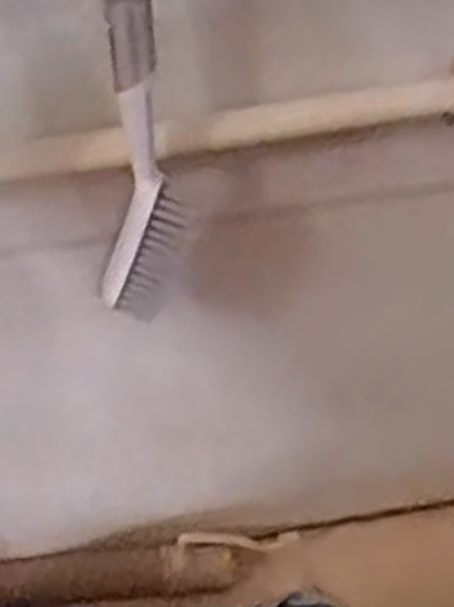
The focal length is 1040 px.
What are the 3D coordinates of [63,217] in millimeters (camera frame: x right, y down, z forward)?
(-92, -49, 579)

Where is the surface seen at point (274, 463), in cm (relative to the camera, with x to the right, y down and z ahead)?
(3.4, 11.9, 77.4)

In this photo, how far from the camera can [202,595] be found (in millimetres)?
750

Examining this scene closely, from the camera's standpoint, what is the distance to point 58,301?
0.62 metres

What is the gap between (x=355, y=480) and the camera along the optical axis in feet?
2.67

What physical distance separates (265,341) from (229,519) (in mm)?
173

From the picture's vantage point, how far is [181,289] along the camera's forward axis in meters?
0.63

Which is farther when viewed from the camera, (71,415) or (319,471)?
(319,471)

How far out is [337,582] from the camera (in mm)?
786

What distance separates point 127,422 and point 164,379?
4.5 cm

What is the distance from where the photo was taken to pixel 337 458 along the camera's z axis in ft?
2.59

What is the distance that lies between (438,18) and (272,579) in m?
0.42

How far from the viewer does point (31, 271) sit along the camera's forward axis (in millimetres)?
603

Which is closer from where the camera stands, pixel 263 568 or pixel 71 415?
pixel 71 415

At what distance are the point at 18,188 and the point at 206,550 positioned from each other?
320 mm

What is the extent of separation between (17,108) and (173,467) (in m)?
0.31

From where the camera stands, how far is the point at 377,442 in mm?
792

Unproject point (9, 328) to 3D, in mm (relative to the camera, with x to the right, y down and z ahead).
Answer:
(-134, 15, 628)

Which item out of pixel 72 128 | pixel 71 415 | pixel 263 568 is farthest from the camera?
pixel 263 568

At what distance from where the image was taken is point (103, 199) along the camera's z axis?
0.57m

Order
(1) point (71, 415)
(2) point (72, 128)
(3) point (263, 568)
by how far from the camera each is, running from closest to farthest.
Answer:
(2) point (72, 128) < (1) point (71, 415) < (3) point (263, 568)

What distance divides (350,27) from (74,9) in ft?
0.48

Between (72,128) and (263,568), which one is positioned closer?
(72,128)
